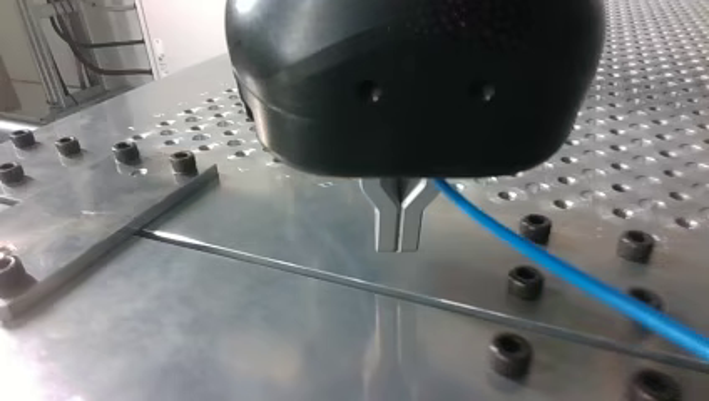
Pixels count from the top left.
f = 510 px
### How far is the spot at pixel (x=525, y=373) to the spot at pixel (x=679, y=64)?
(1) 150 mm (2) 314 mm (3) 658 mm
(2)

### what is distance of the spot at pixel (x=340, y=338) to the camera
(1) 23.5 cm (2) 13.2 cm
(2)

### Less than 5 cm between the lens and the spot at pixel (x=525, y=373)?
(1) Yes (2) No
(2)

